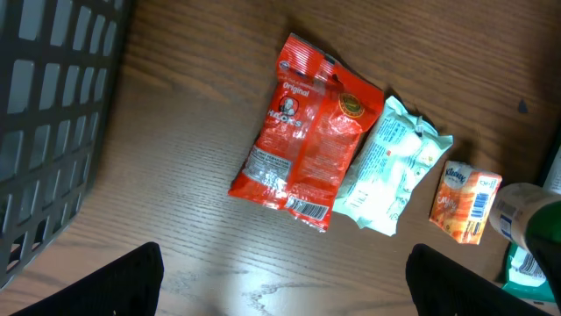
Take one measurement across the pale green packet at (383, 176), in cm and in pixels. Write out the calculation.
Real size ≈ 12.8 cm
Opposite edges: (355, 221), (422, 117)
Apparent size = sqrt((422 - 355)^2 + (221 - 117)^2) = 124 px
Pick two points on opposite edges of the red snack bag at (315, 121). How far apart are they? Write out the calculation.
Real size ≈ 15.1 cm
Opposite edges: (282, 208), (338, 62)
Apparent size = sqrt((338 - 282)^2 + (208 - 62)^2) = 156 px
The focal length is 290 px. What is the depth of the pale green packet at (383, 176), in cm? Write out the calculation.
Depth = focal length * real size / apparent size = 290 * 12.8 / 124 = 29.9 cm
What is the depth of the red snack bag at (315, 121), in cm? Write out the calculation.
Depth = focal length * real size / apparent size = 290 * 15.1 / 156 = 28.1 cm
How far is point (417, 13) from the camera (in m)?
0.28
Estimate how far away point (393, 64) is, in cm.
28.9
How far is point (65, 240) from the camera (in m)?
0.30
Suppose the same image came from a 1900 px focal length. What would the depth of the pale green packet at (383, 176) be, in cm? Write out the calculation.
Depth = focal length * real size / apparent size = 1900 * 12.8 / 124 = 196.1 cm
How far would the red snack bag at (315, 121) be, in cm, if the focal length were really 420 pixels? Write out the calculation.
Depth = focal length * real size / apparent size = 420 * 15.1 / 156 = 40.7 cm
